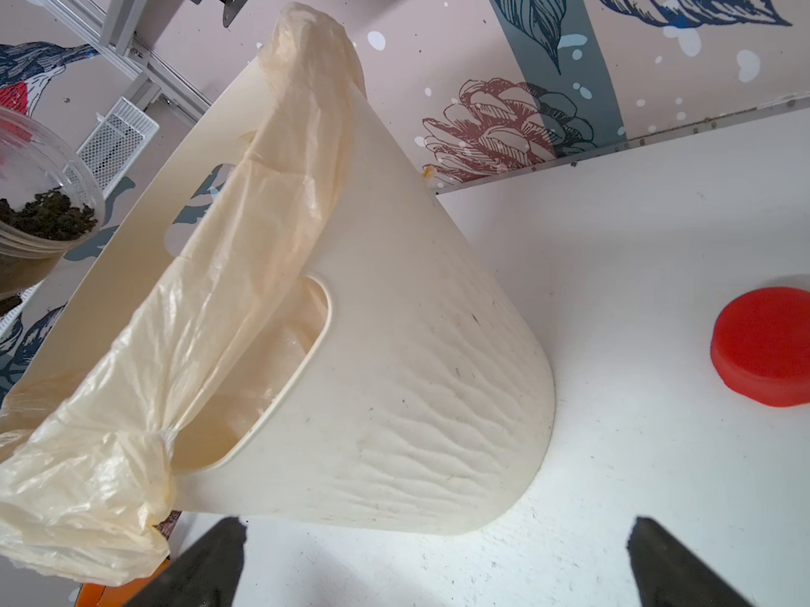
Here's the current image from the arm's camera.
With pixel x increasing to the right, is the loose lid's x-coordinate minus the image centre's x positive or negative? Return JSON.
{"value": "positive"}
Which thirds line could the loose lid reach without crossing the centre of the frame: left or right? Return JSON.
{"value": "right"}
